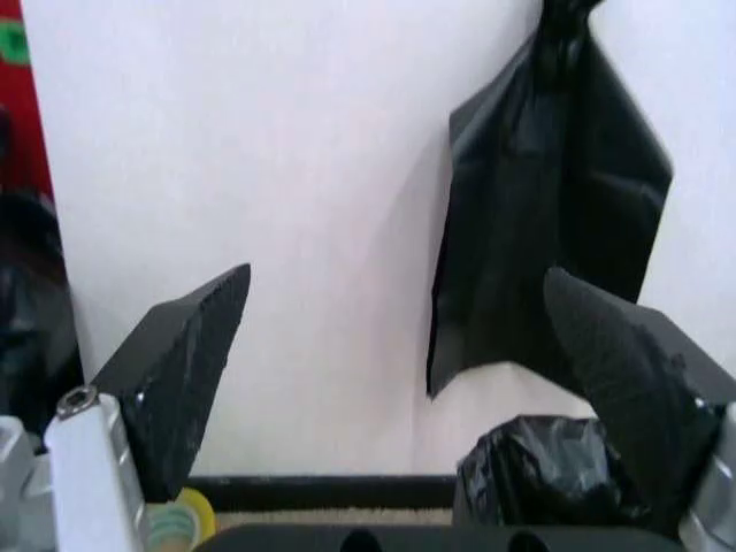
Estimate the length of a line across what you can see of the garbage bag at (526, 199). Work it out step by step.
True size ~ 24.9 cm
Edge pixels: (449, 191), (660, 213)
Size in the image = sqrt((660 - 449)**2 + (213 - 191)**2) = 212 px
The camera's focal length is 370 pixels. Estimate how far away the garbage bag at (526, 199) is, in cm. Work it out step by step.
Distance = focal length * true size / size in the image = 370 * 24.9 / 212 = 43.5 cm
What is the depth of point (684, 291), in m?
0.557
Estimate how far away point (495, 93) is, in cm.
41.9
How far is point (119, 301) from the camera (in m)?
0.485
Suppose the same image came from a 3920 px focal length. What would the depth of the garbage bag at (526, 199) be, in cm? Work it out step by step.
Distance = focal length * true size / size in the image = 3920 * 24.9 / 212 = 460.4 cm
